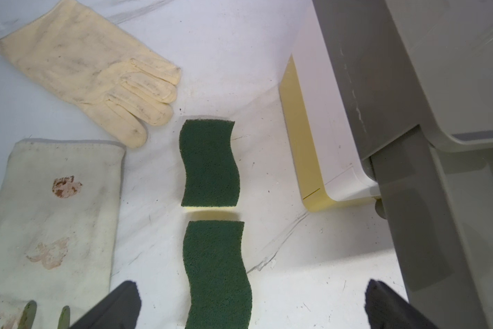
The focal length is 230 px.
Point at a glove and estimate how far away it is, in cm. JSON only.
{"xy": [70, 50], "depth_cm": 34.5}
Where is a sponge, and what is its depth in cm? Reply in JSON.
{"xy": [220, 289], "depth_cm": 25.9}
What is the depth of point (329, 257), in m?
0.307
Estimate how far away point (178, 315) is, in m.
0.264
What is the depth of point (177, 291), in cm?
27.1
